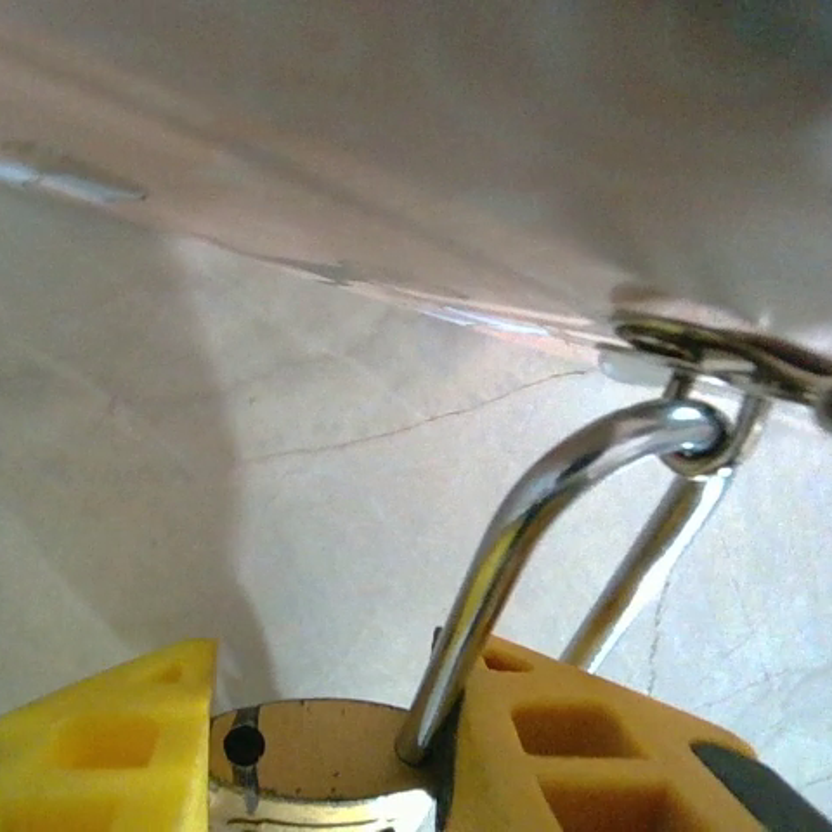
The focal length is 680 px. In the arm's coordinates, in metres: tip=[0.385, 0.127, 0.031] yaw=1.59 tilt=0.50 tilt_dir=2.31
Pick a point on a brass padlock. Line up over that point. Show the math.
Brass padlock: at (328, 763)
Going straight down, the gripper lands at: (330, 675)
Error right in the image ≈ -0.006 m
Error up in the image ≈ -0.002 m
Image right, in the arm's axes = (cos(yaw), sin(yaw)) = (cos(1.59), sin(1.59)) = (-0.019, 1.000)
Image up, in the arm's axes = (-sin(yaw), cos(yaw)) = (-1.000, -0.019)
Move = error right * image right + error up * image up = -0.006 * (-0.019, 1.000) + (-0.002) * (-1.000, -0.019) = (0.002, -0.006) m
Goal = tip + move = (0.385, 0.127) + (0.002, -0.006) = (0.387, 0.121) m
Distance to move = sqrt(0.002^2 + (-0.006)^2) = 0.006 m
Lined up already (within 0.02 m)? 0.006 < 0.02, so yes
